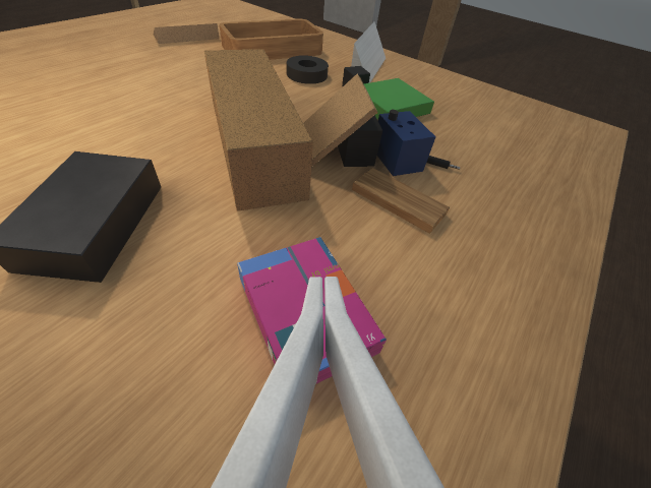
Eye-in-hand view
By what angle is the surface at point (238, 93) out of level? 0°
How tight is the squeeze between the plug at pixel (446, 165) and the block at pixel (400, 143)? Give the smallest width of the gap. 0.6 cm
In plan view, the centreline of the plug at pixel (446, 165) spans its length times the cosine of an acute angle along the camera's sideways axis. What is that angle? 23°
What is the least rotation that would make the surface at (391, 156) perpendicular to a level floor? 0°
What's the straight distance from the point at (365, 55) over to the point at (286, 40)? 14.9 cm
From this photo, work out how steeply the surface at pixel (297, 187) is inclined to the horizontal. 90°
